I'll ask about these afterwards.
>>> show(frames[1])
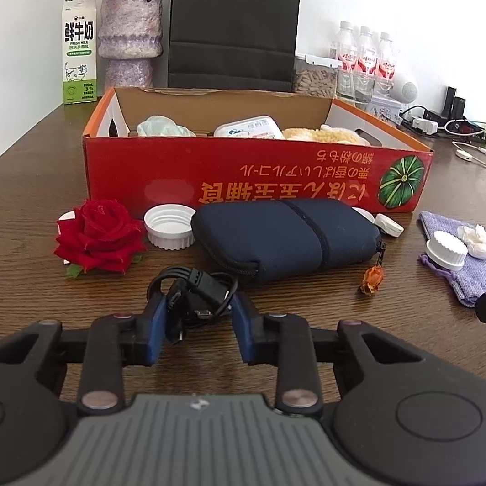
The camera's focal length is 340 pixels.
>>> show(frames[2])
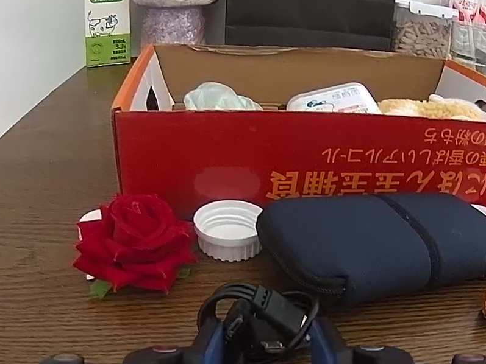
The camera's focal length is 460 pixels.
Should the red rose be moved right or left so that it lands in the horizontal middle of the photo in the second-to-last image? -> right
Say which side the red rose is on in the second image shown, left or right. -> left
